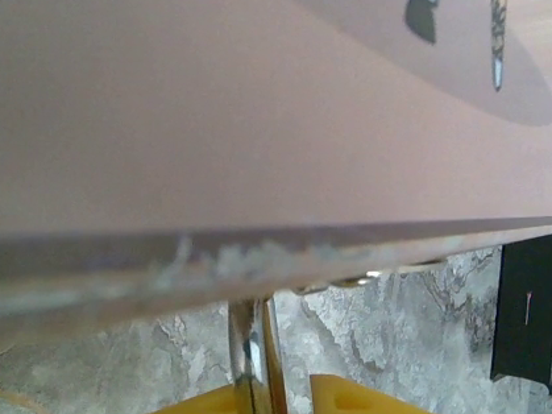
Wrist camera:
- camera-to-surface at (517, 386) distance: 46.1cm
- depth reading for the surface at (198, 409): 7.5cm
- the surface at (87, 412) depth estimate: 11.6cm
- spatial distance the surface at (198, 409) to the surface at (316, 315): 12.0cm
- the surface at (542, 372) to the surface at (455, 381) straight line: 8.8cm
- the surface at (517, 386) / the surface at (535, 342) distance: 11.4cm
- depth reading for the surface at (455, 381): 32.4cm
